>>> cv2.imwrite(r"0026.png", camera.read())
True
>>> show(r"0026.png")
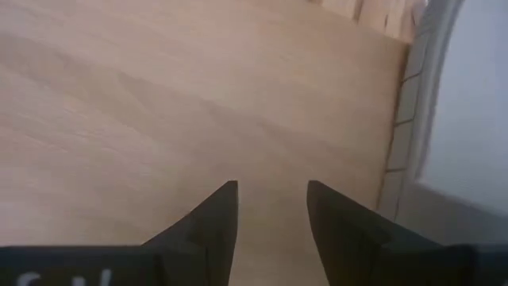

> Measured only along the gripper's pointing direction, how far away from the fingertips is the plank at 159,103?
2.2 centimeters
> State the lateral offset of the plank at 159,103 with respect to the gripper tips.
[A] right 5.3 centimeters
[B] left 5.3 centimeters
[B]
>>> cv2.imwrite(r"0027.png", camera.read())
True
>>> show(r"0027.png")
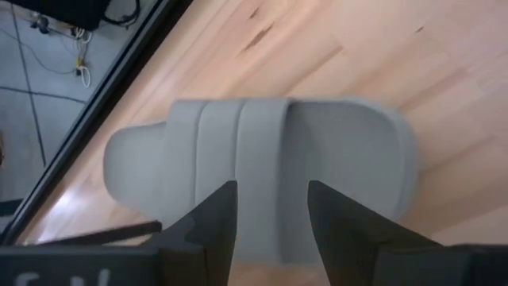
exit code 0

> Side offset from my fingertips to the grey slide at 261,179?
left 0.5 centimeters
